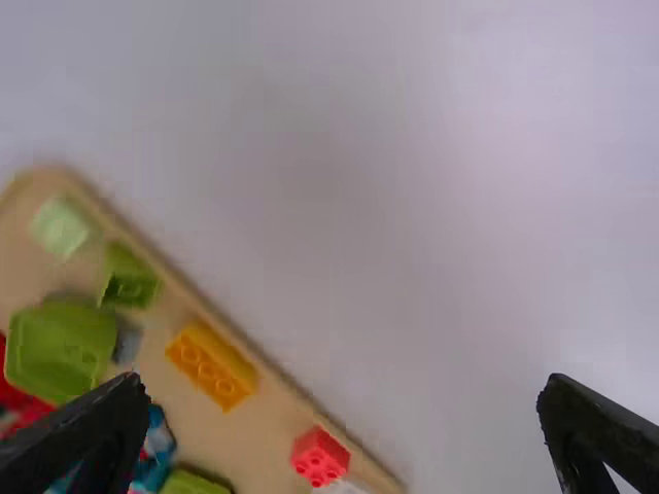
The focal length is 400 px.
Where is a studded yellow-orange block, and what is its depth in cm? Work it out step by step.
Position in the image: (213, 365)
Endpoints: (179, 334), (246, 396)
Apparent size = √((246 - 179)² + (396 - 334)²) = 91 px
Physical size ≈ 6.1 cm
Depth = focal length · physical size / apparent size = 400 · 6.1 / 91 = 26.8 cm
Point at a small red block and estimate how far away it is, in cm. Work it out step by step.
Position in the image: (321, 457)
Endpoints: (302, 475), (337, 440)
Apparent size = √((337 - 302)² + (475 - 440)²) = 49 px
Physical size ≈ 3.5 cm
Depth = focal length · physical size / apparent size = 400 · 3.5 / 49 = 28.6 cm
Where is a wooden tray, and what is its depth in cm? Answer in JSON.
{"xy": [264, 433], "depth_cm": 31.4}
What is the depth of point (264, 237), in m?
0.251
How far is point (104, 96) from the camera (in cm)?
23.5
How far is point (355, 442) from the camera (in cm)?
30.3
